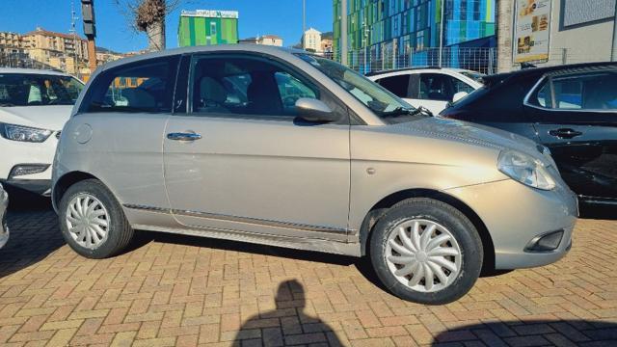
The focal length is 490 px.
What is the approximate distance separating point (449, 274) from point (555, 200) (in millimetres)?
806

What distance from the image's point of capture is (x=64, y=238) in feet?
14.5

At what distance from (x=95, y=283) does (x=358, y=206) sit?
2.07 m

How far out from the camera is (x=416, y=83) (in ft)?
28.9

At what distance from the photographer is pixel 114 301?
3.36m

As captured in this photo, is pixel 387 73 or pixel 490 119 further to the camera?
pixel 387 73

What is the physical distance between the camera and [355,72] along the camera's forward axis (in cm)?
423

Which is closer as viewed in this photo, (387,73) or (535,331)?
(535,331)

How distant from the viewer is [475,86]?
838cm

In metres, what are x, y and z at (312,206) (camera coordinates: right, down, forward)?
(0.03, 0.23, 3.36)

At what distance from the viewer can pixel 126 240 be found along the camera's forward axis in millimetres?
4156

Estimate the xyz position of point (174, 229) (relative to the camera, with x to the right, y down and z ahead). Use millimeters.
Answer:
(-1085, 458, 3953)

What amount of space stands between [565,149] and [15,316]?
466 cm

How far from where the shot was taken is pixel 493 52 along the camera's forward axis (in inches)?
717

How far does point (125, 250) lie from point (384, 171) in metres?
2.56

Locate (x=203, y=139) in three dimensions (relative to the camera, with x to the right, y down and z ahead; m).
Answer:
(-0.77, -0.25, 3.59)

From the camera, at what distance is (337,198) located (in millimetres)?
3285

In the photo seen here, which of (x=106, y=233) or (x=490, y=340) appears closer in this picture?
(x=490, y=340)

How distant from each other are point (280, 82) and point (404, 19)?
226 ft

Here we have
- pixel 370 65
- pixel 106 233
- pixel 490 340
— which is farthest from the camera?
pixel 370 65

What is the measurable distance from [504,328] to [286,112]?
1.99 metres

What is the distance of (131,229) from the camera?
416cm

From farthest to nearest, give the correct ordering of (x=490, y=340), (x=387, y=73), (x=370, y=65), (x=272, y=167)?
(x=370, y=65) → (x=387, y=73) → (x=272, y=167) → (x=490, y=340)
